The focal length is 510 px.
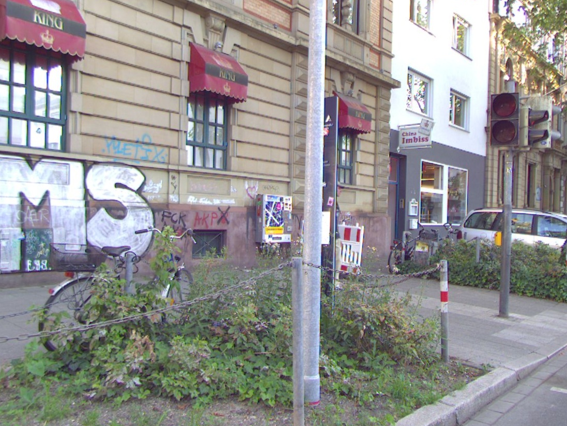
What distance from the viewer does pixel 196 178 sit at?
1017 centimetres

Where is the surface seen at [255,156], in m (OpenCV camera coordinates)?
(-0.64, -1.23, 11.49)

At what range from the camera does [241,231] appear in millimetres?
11023

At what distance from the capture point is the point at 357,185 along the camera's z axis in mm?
14351

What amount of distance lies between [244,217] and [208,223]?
109 cm

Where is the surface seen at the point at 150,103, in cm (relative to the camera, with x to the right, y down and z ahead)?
(-244, -192, 933)

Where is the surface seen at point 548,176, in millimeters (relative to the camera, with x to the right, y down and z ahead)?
(15496, -2028, 29901)

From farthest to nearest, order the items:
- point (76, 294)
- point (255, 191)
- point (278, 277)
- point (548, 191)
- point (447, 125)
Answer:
1. point (548, 191)
2. point (447, 125)
3. point (255, 191)
4. point (278, 277)
5. point (76, 294)

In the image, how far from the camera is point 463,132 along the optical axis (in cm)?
2055

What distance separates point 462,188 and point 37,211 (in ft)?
55.5

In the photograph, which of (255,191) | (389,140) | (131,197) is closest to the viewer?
(131,197)

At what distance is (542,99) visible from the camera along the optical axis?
24.8ft

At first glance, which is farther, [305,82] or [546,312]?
[546,312]

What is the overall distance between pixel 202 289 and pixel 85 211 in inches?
178

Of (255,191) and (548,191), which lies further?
(548,191)

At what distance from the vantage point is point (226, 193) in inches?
423

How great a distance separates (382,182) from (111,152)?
350 inches

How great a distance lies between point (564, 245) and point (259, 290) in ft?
21.5

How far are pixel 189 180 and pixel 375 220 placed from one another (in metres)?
6.80

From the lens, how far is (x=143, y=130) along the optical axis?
9.19m

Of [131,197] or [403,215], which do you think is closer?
[131,197]

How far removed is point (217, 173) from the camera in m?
10.6

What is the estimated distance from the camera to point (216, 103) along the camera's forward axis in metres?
10.8
